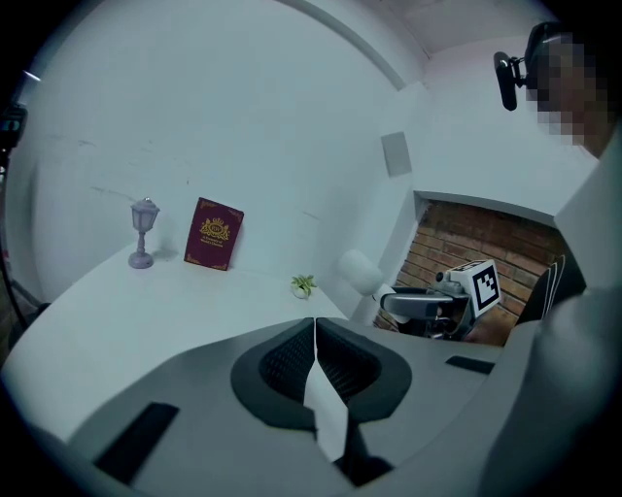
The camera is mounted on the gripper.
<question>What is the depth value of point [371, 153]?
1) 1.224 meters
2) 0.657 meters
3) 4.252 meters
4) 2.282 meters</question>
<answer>2) 0.657 meters</answer>
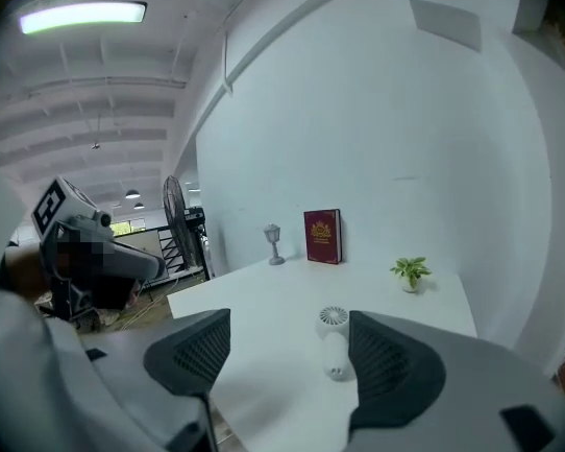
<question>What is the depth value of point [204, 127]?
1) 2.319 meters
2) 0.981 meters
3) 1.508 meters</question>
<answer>3) 1.508 meters</answer>
